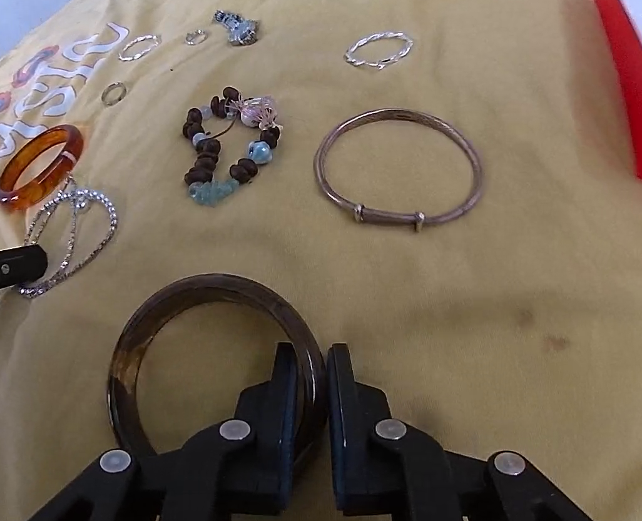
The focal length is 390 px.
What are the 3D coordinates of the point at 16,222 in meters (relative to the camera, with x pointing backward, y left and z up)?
(-0.182, 0.186, 0.023)

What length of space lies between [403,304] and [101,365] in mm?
112

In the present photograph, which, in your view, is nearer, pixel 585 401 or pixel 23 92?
pixel 585 401

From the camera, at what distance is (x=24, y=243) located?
6.71 inches

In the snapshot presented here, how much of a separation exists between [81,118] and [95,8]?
1.080ft

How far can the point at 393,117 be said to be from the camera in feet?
0.535

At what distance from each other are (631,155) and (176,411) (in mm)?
208

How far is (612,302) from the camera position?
0.101 metres

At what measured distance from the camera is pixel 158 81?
0.227 meters

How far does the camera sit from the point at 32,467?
105mm

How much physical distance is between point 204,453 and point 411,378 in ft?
0.208

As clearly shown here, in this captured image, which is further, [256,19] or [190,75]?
[256,19]

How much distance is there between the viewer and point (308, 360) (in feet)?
0.356

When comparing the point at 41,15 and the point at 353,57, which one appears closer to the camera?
the point at 353,57

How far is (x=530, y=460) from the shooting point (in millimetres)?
87

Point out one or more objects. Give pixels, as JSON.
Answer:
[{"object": "dark horn bangle", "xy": [153, 331]}]

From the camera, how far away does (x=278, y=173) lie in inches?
6.21

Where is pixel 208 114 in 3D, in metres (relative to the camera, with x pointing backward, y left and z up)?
(-0.189, 0.060, 0.078)
